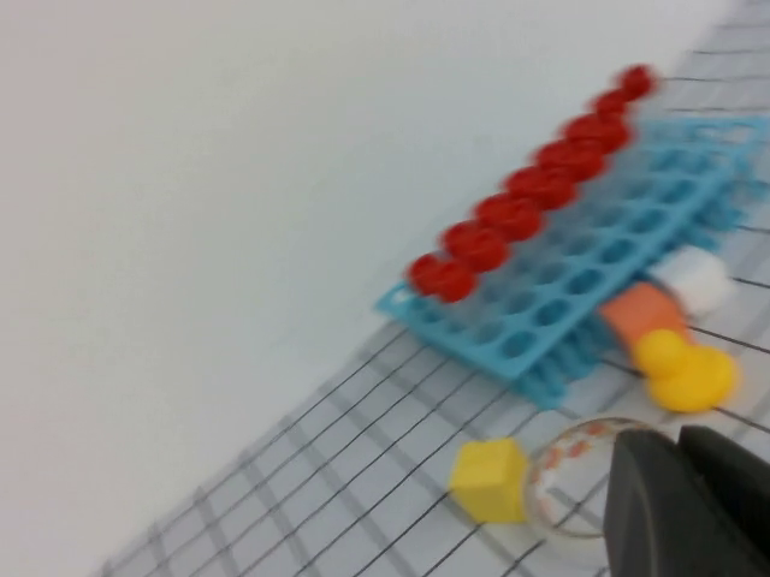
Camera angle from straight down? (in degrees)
65
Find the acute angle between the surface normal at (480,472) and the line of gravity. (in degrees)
2
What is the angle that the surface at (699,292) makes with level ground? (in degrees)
84
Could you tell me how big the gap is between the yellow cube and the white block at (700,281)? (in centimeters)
14
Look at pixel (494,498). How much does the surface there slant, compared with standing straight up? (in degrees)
1
